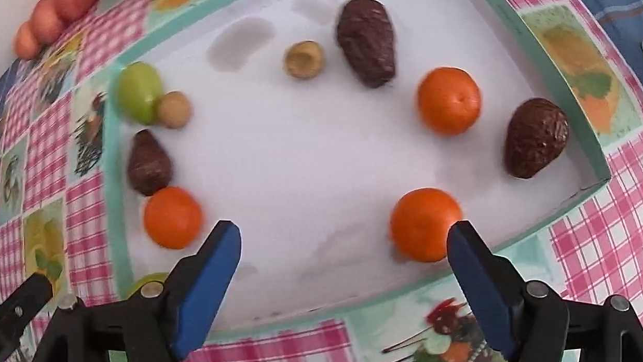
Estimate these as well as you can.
What's the camera's distance to the green fruit @ 139,90? Tell me briefly.

Looks like 19.6 cm.

Please work out how wide the small tan fruit @ 304,61 is. Tell me briefly.

Around 2.5 cm across.

How far is the white tray @ 310,164 away from the small tan fruit @ 304,61? Answer in a sentence.

I get 6.2 cm.

Compare the depth of the dark wrinkled fruit @ 537,129 and the small tan fruit @ 304,61; which is closer to the camera? Tell me briefly.

the dark wrinkled fruit

